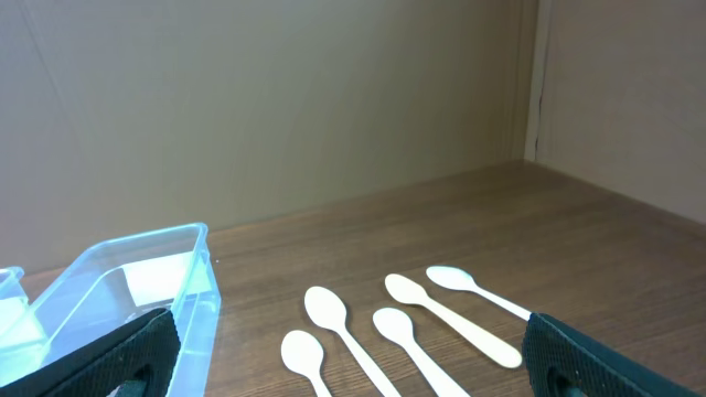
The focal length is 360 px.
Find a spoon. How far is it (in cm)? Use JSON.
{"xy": [408, 292], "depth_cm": 39.7}
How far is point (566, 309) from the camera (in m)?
0.34
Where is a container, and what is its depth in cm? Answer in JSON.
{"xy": [140, 271], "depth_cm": 40.6}
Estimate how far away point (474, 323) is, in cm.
34.3
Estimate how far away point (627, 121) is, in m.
0.52
